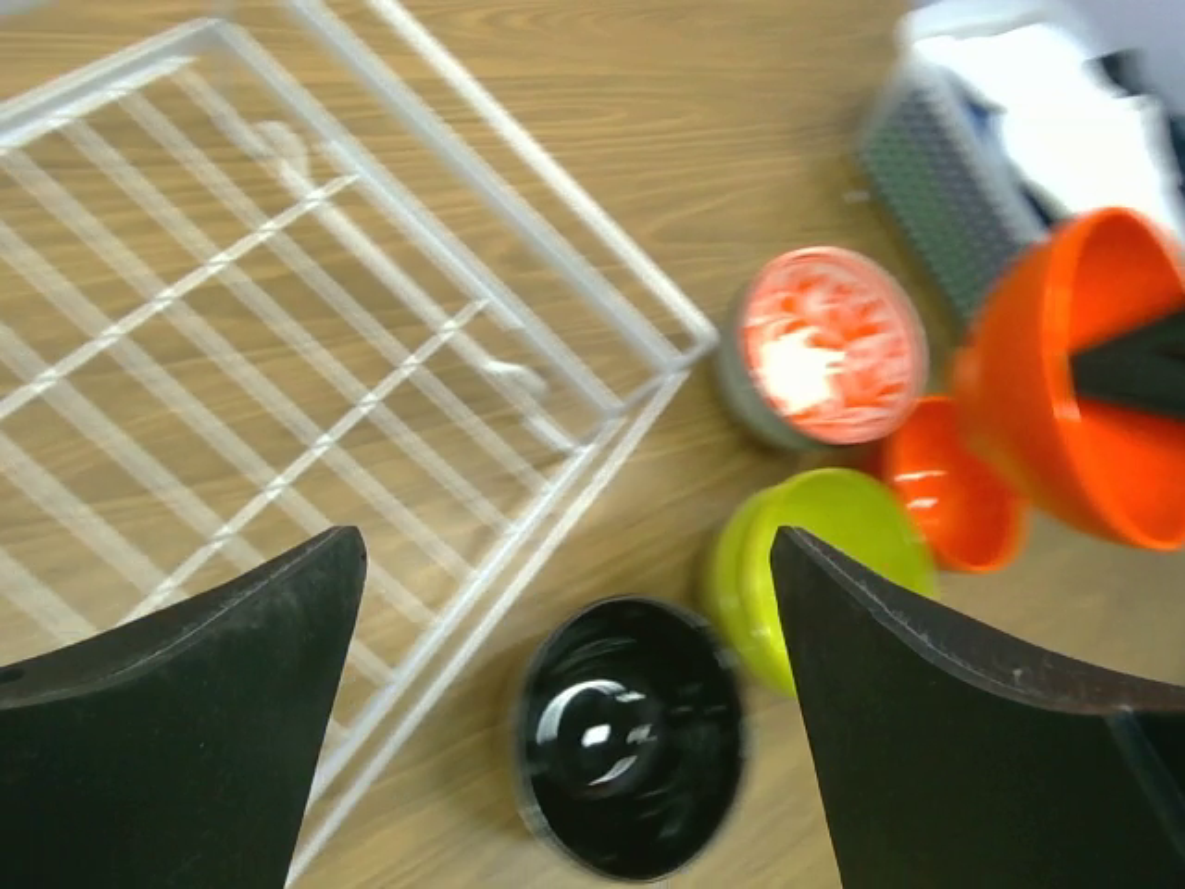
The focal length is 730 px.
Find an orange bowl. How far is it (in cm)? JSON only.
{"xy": [1043, 310], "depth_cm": 21.1}
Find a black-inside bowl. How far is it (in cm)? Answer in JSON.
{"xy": [626, 713], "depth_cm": 34.4}
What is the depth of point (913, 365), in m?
0.419
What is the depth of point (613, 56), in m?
0.510
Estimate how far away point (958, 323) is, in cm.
57.5
